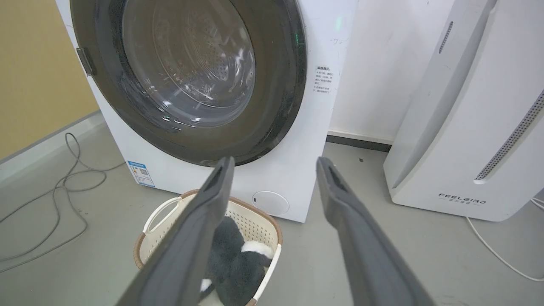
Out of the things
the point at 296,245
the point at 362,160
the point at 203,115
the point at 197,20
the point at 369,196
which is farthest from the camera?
the point at 362,160

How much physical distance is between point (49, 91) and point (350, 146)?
1.39 m

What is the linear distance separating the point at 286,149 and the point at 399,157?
491mm

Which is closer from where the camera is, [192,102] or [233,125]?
[233,125]

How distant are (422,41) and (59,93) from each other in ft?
4.96

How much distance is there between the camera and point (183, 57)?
471 mm

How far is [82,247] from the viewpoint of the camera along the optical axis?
584 mm

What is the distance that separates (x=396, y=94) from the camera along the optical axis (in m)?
0.84

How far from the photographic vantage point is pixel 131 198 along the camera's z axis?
2.409 feet

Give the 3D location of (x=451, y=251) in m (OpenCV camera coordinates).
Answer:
(0.551, 0.307, 0.610)

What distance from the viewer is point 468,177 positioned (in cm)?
58.8

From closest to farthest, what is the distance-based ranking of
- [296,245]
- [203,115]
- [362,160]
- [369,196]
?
[203,115]
[296,245]
[369,196]
[362,160]

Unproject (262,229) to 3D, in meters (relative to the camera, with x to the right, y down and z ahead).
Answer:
(-0.023, 0.207, 0.548)

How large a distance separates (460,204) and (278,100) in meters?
0.72

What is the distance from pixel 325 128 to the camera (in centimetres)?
43.6

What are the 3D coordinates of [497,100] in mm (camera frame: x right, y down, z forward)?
(519, -115, 452)

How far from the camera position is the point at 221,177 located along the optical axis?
0.09m

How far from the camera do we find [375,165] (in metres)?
0.93

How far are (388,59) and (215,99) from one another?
2.216 ft

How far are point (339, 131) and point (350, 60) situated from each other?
0.32 meters

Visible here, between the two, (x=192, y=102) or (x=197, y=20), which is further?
(x=192, y=102)

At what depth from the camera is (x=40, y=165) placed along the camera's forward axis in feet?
2.82

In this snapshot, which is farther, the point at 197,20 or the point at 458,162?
the point at 458,162
